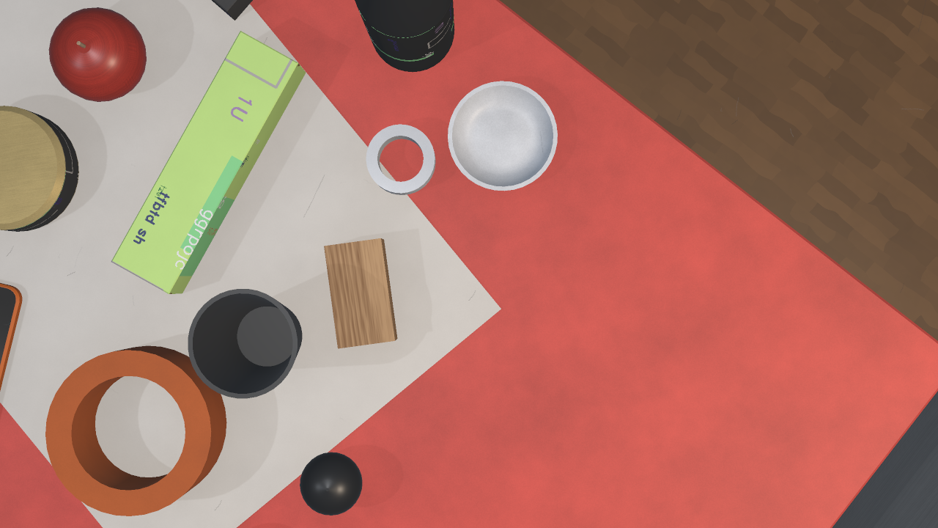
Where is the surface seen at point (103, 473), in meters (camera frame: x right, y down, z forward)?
(-0.250, 0.143, 0.773)

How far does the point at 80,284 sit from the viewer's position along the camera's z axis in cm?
80.2

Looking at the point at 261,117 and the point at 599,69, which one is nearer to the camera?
the point at 261,117

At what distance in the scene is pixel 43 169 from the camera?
2.519 feet

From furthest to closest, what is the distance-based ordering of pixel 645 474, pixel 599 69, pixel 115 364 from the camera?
pixel 599 69 > pixel 645 474 > pixel 115 364

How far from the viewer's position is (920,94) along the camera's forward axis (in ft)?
5.26

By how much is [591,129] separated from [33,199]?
0.39 meters

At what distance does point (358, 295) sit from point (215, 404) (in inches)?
4.88

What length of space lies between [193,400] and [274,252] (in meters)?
0.12

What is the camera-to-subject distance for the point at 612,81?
1603mm

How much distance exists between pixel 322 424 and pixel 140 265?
168mm

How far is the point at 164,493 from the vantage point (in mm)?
752

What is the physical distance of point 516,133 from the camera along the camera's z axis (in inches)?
31.51

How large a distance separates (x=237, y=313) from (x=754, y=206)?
37.1 cm

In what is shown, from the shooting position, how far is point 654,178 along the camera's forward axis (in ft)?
2.64

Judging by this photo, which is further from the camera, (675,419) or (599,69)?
(599,69)

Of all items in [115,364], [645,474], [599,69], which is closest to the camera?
[115,364]

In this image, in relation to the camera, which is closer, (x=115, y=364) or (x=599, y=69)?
(x=115, y=364)

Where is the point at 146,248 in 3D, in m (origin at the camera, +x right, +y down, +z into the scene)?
(-0.218, -0.011, 0.764)

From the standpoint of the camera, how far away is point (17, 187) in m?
0.77

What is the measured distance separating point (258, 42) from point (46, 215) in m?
0.19

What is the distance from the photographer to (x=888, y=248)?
1.60 m

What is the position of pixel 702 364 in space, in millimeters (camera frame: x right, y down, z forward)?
(166, 71, 803)
